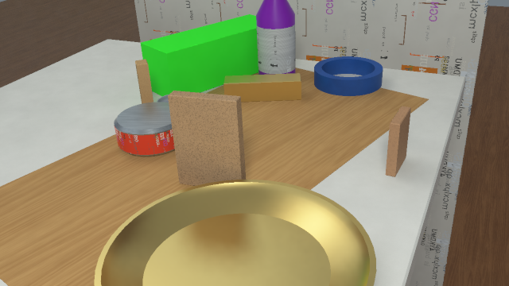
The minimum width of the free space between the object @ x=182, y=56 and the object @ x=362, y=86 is 0.081m.
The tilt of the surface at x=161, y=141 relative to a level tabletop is 90°.
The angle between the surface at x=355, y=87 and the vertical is 0°.
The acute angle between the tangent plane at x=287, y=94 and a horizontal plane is 90°.
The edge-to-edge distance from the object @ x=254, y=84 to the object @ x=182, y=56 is 0.033m.
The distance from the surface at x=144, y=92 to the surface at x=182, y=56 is 0.080m.
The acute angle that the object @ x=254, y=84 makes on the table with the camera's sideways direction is 1°.
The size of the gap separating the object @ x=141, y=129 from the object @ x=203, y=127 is 0.057m.
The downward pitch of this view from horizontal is 28°.
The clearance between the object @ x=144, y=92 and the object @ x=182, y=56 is 0.034m.
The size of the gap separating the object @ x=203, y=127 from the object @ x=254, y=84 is 0.198m.
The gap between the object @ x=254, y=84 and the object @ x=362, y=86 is 0.027m.
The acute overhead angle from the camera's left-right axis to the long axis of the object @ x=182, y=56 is 40°.
